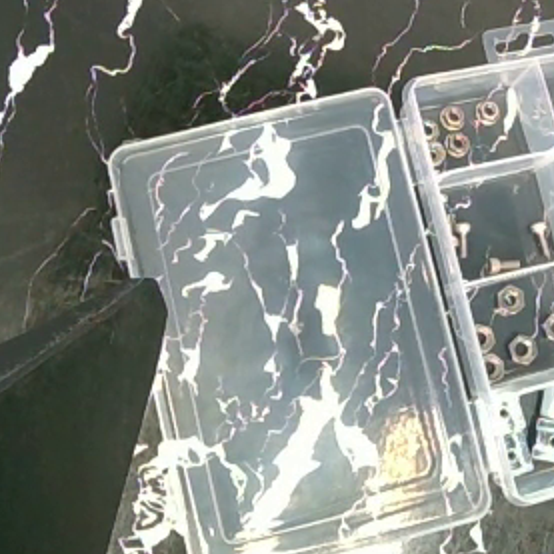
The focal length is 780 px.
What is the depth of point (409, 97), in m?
0.36
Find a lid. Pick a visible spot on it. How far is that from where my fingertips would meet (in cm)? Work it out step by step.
Where the fingertips would meet: pixel (384, 308), depth ≈ 14.9 cm
Lid: pixel (315, 401), depth ≈ 36.7 cm
Ahead = object depth - fingertip depth = 36.7 - 14.9 = 21.8 cm
Right of the fingertips ≈ -3.6 cm
Down from the fingertips ≈ 7.2 cm
Total distance = √(ahead² + right² + down²) = √(21.8² + (-3.6)² + 7.2²) = 23.2 cm
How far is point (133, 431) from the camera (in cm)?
13.4
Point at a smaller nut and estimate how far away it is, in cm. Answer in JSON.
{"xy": [523, 349], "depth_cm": 38.6}
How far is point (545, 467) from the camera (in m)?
0.37
